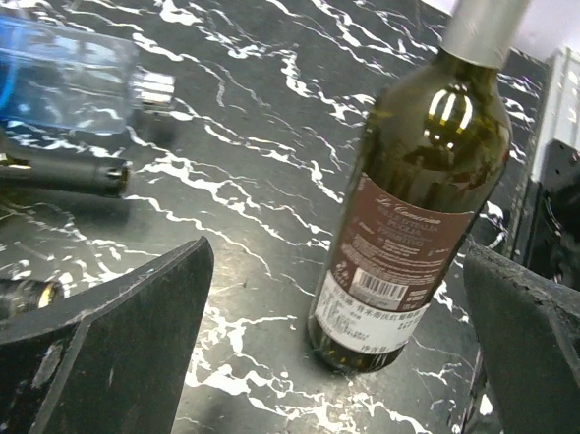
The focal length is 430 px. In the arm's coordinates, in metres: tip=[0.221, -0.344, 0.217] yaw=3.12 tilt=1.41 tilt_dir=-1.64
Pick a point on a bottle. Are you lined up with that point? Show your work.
Bottle: at (436, 132)
Where the gripper would land, going straight down: (262, 356)
Gap right in the picture ≈ 0.043 m
Gap up in the picture ≈ 0.059 m
Picture right, in the arm's axes = (cos(yaw), sin(yaw)) = (cos(3.12), sin(3.12)) = (-1.000, 0.022)
Picture up, in the arm's axes = (-sin(yaw), cos(yaw)) = (-0.022, -1.000)
Move = gap right * picture right + gap up * picture up = 0.043 * (-1.000, 0.022) + 0.059 * (-0.022, -1.000) = (-0.044, -0.058) m
New position = tip + move = (0.221, -0.344) + (-0.044, -0.058) = (0.177, -0.402) m
Distance to move = sqrt((-0.044)^2 + (-0.058)^2) = 0.073 m
Lined up (within 0.02 m)? 0.073 >= 0.02, so no
